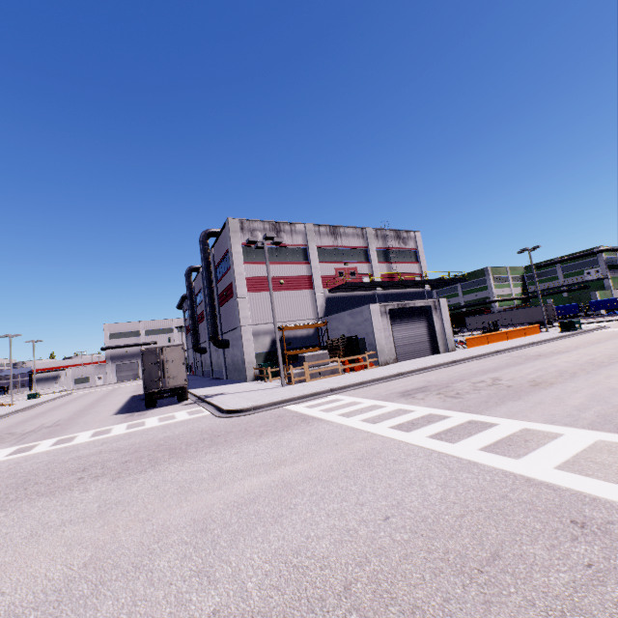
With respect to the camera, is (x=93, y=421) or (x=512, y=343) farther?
(x=512, y=343)

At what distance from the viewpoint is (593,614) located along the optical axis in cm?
273

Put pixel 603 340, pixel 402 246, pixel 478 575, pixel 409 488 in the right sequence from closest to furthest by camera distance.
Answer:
pixel 478 575 → pixel 409 488 → pixel 603 340 → pixel 402 246

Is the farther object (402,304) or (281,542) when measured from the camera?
(402,304)

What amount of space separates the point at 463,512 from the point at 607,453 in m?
3.40

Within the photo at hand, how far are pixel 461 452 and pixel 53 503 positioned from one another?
908cm

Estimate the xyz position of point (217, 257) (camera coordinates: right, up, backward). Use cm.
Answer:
(-999, 566, -3384)

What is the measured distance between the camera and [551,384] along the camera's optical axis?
11.3 meters

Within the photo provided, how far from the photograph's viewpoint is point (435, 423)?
28.8 ft

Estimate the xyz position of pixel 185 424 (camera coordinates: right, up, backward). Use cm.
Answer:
(-546, -512, -1370)

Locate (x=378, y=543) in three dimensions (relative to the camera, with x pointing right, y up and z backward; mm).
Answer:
(910, -3087, -4074)

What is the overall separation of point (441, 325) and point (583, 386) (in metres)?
17.6

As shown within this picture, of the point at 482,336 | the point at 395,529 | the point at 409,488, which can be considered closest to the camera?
the point at 395,529

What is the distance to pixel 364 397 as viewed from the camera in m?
14.0

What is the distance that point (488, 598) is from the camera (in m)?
3.04

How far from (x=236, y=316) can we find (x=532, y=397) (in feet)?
77.9

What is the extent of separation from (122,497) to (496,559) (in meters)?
7.10

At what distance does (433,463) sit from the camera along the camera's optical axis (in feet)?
20.5

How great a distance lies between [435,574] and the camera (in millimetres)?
3430

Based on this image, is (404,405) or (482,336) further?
(482,336)

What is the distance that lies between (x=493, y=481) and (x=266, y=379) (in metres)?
20.6

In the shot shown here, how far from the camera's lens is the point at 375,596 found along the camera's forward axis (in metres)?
3.25

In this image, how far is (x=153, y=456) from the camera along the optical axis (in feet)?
31.3
